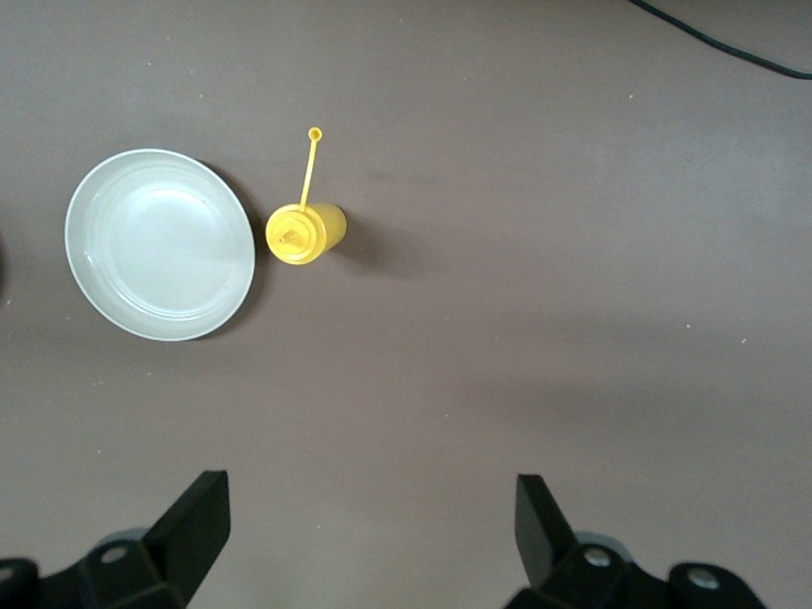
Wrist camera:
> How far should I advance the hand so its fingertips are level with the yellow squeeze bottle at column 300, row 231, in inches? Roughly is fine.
approximately 9 in
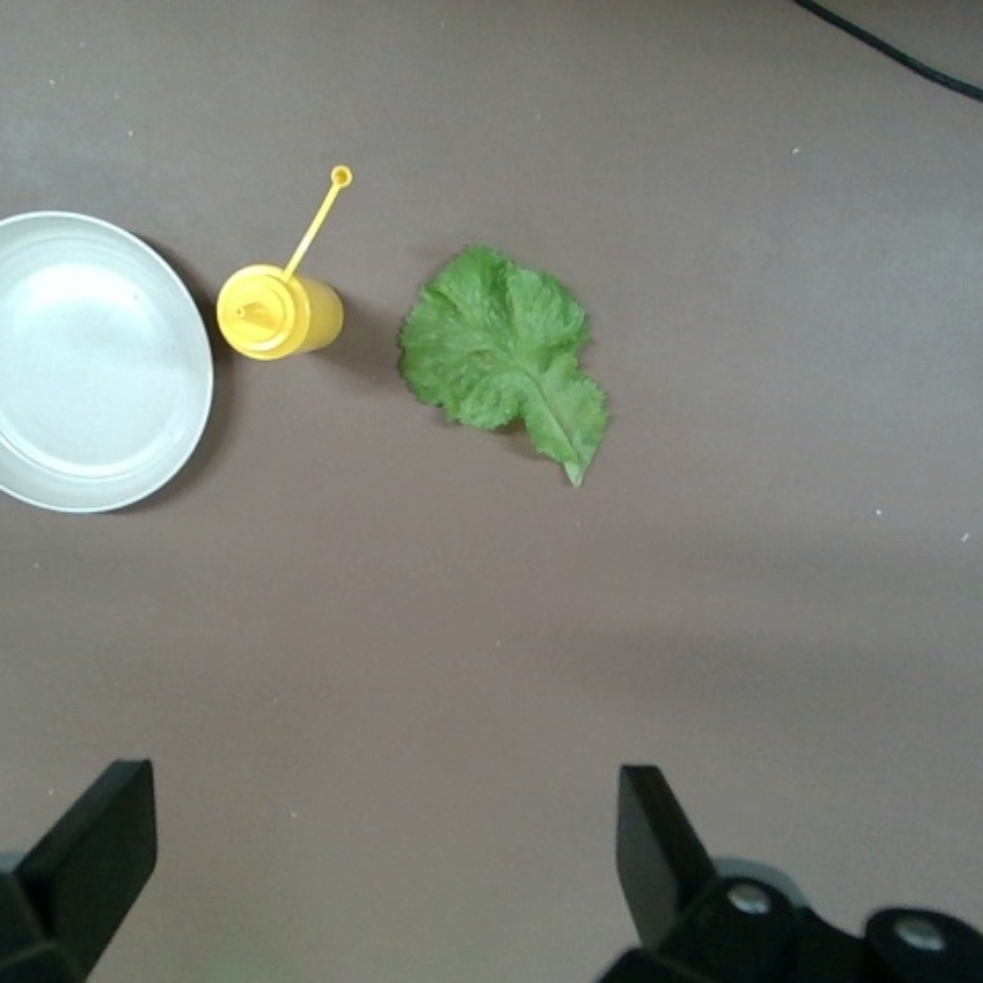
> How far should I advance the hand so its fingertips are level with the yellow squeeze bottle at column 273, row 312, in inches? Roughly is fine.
approximately 9 in
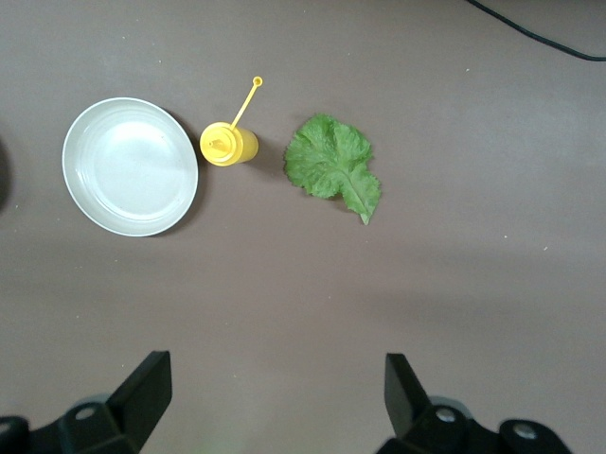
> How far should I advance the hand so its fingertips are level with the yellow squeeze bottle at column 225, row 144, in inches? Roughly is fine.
approximately 9 in
